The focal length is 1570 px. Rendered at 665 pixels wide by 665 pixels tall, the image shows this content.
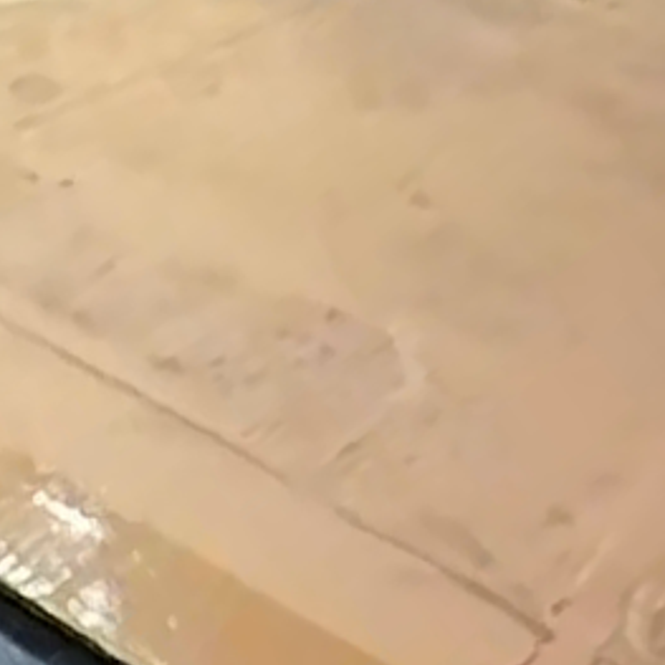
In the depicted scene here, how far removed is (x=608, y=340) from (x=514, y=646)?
173 millimetres

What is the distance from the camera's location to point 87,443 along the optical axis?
533mm

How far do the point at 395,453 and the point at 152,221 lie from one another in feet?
0.541

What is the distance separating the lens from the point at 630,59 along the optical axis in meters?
0.907

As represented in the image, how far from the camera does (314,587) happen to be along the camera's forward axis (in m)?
0.495

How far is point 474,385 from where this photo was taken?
60.3 centimetres

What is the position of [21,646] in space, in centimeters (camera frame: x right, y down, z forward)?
(-9.3, 9.4, 47.0)

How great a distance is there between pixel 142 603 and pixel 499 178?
0.348m

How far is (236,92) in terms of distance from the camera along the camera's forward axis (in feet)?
2.597

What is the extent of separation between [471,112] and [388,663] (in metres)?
0.411

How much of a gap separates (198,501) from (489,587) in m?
0.098

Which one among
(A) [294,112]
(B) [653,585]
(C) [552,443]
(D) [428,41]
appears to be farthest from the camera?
(D) [428,41]

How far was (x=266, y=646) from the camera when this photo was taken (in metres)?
0.468

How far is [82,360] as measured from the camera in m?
0.569

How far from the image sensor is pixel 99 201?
0.666 m

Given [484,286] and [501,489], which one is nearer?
[501,489]

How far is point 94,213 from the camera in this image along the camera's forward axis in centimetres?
65.5

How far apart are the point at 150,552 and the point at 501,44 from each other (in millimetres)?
501

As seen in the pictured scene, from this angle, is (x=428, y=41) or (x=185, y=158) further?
(x=428, y=41)

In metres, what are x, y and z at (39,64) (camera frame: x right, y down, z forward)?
(-0.145, -0.132, 0.767)

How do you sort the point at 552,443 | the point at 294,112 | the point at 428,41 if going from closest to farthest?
the point at 552,443
the point at 294,112
the point at 428,41

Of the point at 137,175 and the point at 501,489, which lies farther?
the point at 137,175

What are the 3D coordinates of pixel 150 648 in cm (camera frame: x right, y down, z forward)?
(-5.3, 9.3, 46.2)
